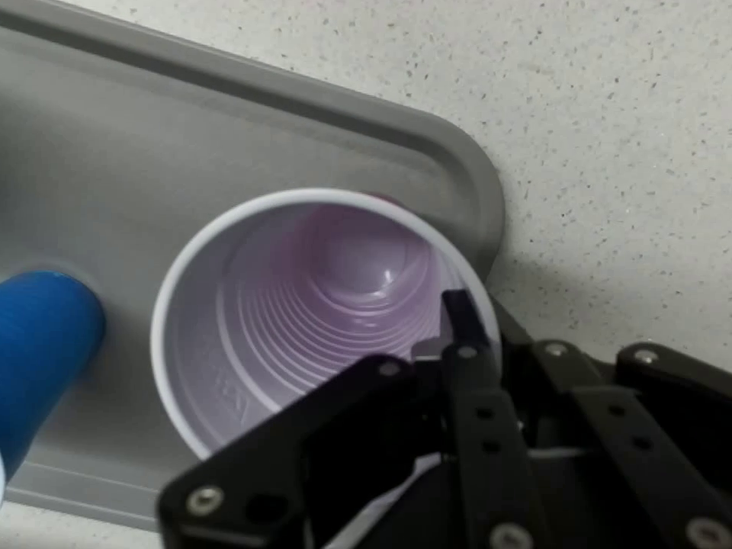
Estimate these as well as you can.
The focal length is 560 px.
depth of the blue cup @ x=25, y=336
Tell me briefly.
Roughly 9.9 inches from the viewpoint.
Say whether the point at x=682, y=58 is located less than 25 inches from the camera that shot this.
yep
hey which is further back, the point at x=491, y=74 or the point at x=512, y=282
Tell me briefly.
The point at x=512, y=282 is further away.
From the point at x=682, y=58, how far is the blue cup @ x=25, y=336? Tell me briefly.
~13.1 inches
